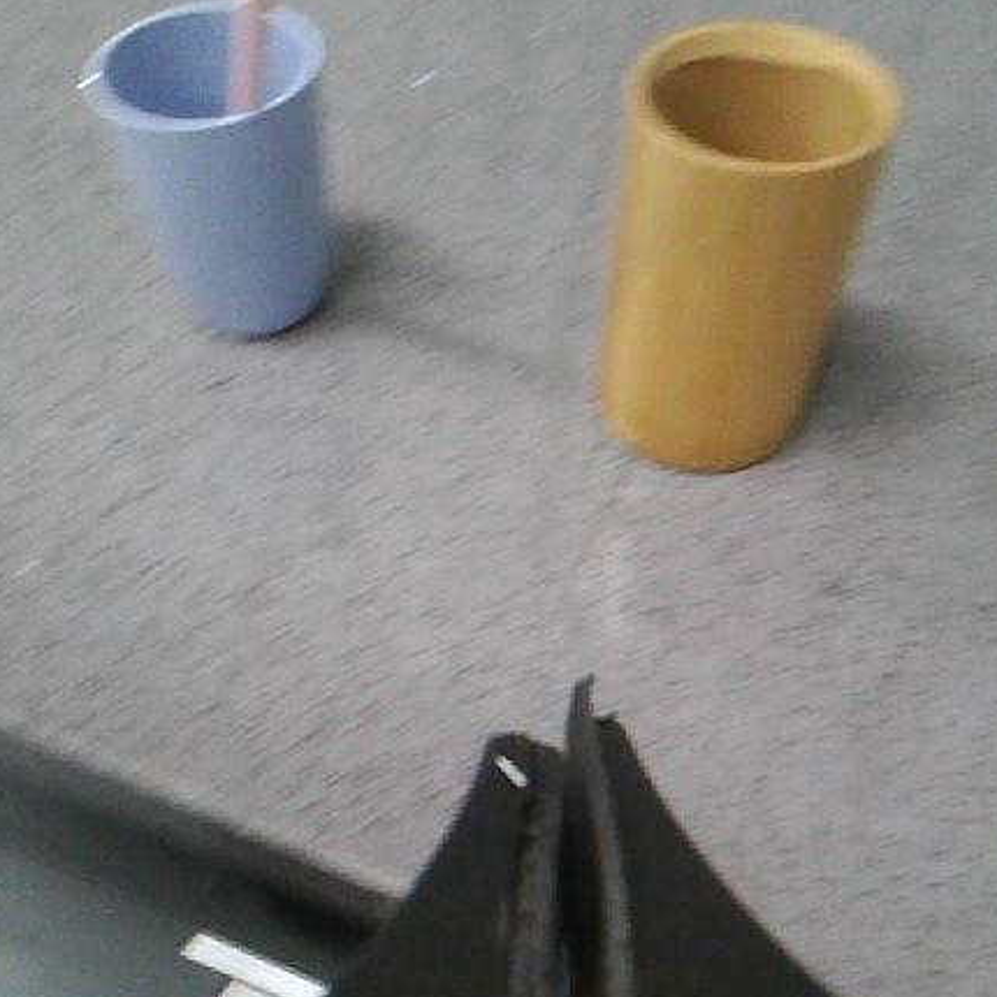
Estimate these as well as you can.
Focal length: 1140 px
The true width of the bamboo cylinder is 8 cm.
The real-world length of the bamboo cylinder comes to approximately 15 cm.
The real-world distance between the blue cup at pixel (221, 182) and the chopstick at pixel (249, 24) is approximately 6 cm.
